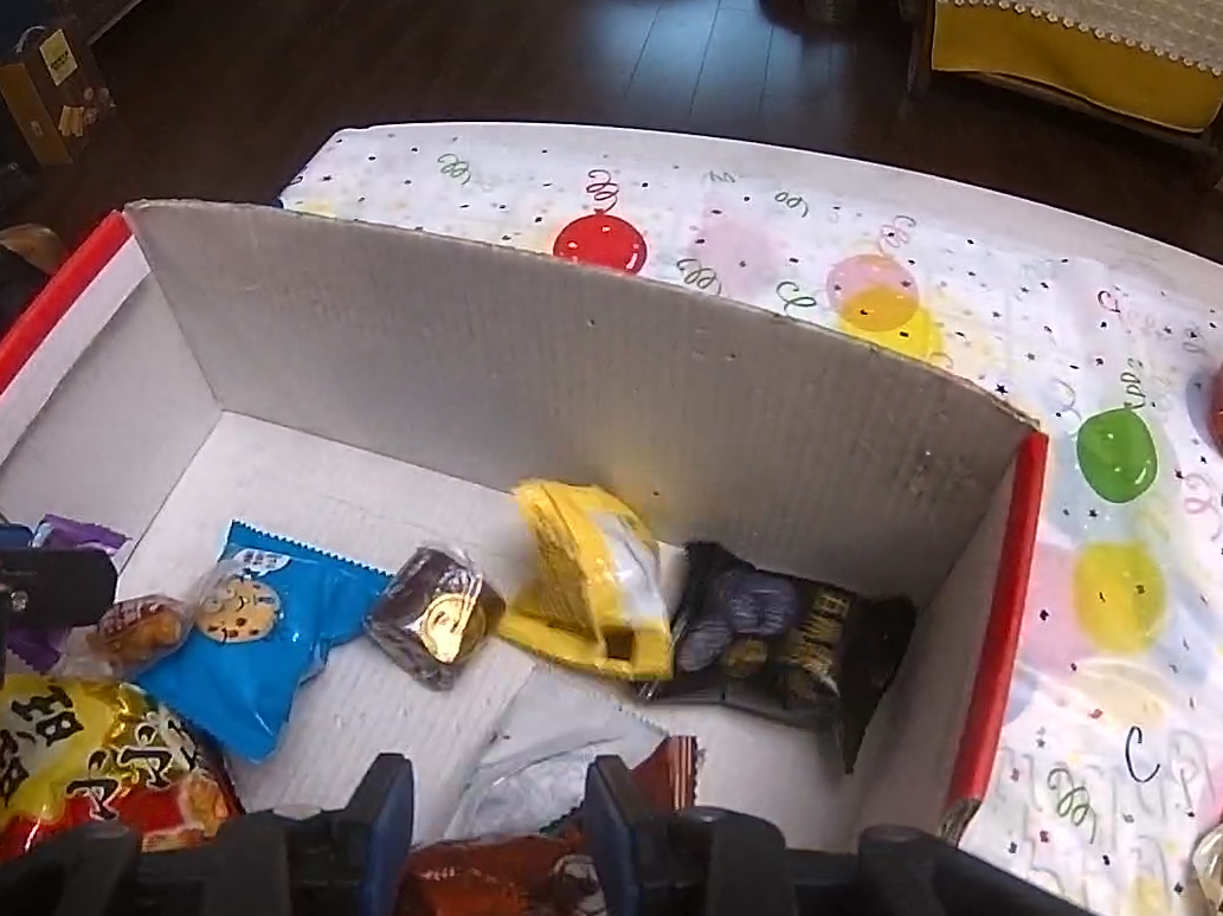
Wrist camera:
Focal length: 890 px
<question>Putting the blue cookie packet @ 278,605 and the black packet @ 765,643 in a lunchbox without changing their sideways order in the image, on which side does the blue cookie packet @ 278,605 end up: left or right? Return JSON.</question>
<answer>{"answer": "left"}</answer>
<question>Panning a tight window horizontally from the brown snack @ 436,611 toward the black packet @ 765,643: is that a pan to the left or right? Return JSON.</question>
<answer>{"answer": "right"}</answer>
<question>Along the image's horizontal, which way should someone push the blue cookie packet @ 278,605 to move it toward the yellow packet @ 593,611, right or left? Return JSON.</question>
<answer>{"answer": "right"}</answer>
